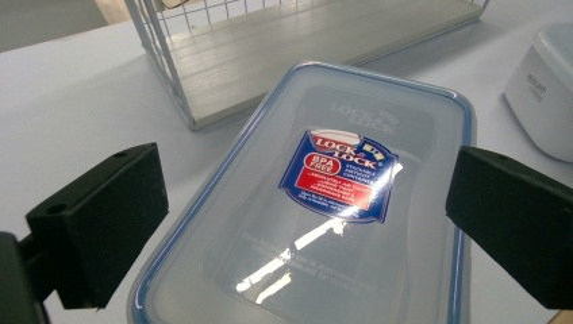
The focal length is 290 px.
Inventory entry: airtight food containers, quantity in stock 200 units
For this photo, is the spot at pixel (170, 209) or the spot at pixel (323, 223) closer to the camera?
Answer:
spot at pixel (323, 223)
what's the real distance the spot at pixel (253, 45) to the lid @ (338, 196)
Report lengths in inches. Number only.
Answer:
9.6
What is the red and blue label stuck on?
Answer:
It is on the clear lid of the food container.
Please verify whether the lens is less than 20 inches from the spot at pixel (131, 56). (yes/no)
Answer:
Yes.
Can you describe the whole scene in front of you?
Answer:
A clear plastic food container with a blue rim and a Lock & Lock label sits on a white surface between my black gripper fingers. Behind it is a wire-sided basket or rack with a pale wooden base, and a white container is partly visible at the right.
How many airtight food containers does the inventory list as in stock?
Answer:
The inventory lists 200 units in stock.
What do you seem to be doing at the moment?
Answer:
I seem to be positioning my open gripper over a container, perhaps to pick it up.
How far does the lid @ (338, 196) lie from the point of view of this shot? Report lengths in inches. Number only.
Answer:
5.6
